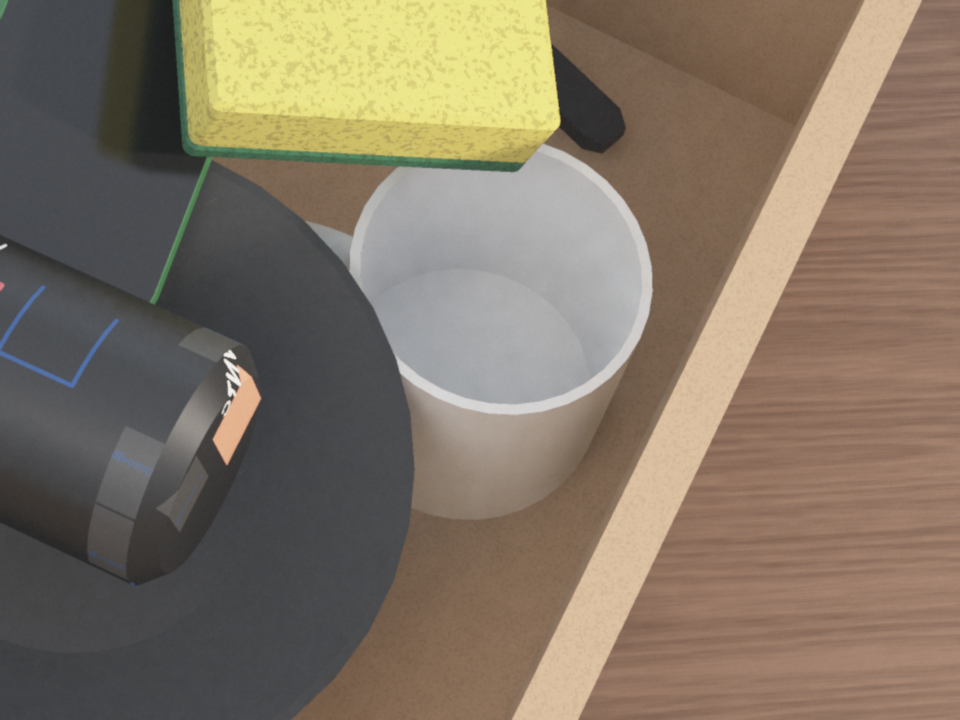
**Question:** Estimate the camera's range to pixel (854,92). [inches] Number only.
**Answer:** 26.0

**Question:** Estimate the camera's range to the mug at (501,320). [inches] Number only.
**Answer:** 31.6

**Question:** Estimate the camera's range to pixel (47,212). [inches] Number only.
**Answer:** 26.3

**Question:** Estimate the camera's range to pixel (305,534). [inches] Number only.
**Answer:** 27.2

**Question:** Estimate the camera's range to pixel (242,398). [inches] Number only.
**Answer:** 24.2

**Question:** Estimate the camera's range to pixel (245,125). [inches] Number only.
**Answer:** 25.8

